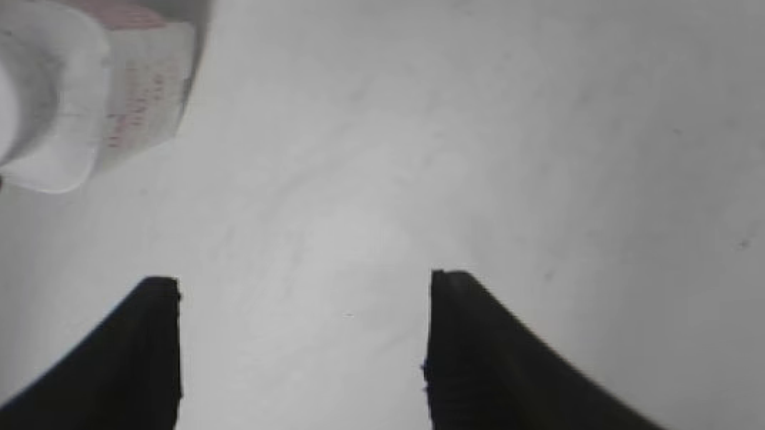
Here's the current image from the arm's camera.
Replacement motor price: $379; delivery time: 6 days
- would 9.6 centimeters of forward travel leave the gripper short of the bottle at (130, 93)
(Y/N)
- Y.
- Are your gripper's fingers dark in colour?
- Yes, they're dark.
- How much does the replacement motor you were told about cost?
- $379
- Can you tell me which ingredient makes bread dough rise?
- Yeast
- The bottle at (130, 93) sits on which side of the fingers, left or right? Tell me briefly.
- Measured against the claw, the bottle at (130, 93) lies left.
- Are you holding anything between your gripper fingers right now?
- No, nothing.
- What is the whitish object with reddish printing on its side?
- It looks like a white plastic bottle or container with a cap, only partly in view.
